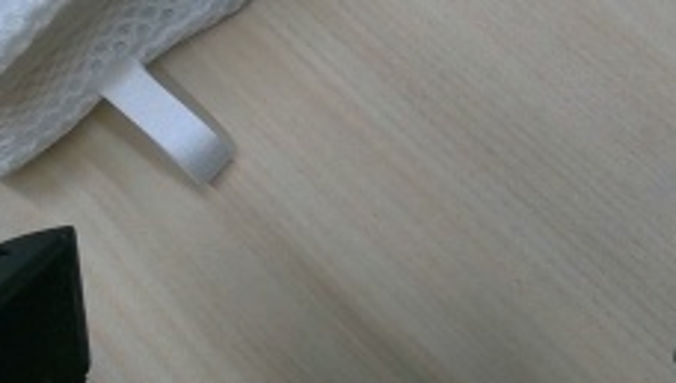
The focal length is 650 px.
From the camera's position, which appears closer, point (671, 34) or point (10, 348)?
point (10, 348)

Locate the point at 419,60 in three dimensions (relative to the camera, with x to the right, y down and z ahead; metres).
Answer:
(0.018, -0.029, 0.148)

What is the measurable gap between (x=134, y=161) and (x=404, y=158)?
6.2cm

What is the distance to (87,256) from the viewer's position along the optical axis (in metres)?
0.147

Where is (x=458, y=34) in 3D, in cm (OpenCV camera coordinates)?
(2.7, -3.5, 14.8)

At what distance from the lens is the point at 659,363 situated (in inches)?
5.22

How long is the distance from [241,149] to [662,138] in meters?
0.092

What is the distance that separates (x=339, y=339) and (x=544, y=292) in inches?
1.76

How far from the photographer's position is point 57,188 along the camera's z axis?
0.150 m

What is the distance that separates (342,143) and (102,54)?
0.185 feet

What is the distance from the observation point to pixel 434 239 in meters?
0.141

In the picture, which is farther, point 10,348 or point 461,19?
point 461,19

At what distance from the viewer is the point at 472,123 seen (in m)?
0.144

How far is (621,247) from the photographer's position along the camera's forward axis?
13.7 cm

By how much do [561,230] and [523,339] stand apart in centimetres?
2.5

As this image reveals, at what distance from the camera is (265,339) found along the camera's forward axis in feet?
0.459

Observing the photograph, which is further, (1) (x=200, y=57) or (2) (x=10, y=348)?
(1) (x=200, y=57)

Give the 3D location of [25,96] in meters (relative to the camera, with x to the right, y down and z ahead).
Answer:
(-0.069, -0.021, 0.140)

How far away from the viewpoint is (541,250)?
0.138 meters

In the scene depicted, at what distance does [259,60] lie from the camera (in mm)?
151

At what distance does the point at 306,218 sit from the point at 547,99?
0.059m
